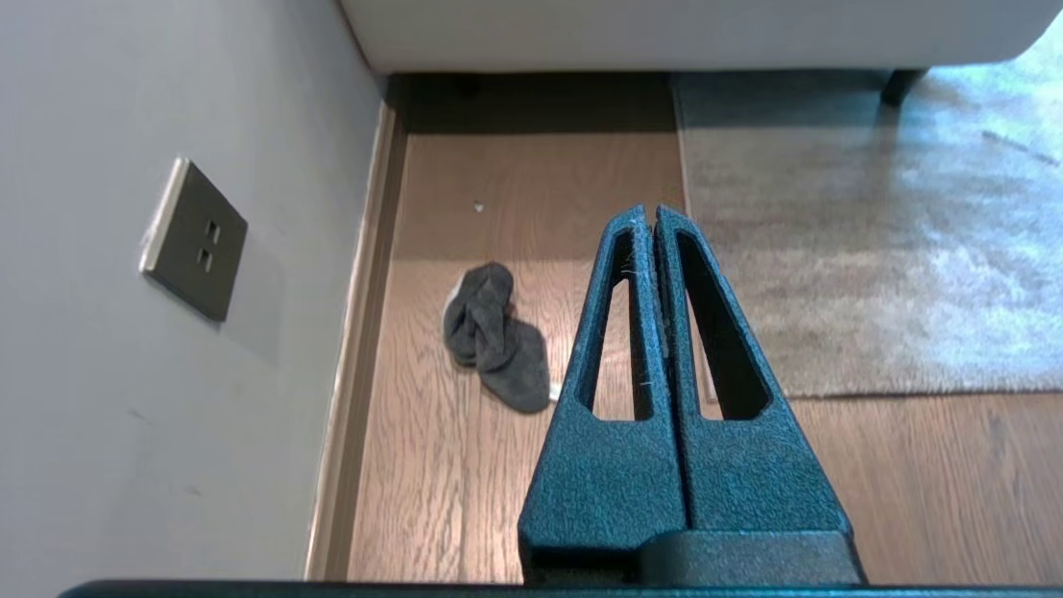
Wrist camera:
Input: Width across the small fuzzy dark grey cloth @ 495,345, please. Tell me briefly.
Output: Somewhere near 0.101 m.
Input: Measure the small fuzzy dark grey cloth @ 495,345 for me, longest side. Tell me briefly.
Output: Roughly 0.176 m at its longest.
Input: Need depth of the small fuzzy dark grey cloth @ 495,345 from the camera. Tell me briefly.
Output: Somewhere near 0.706 m.
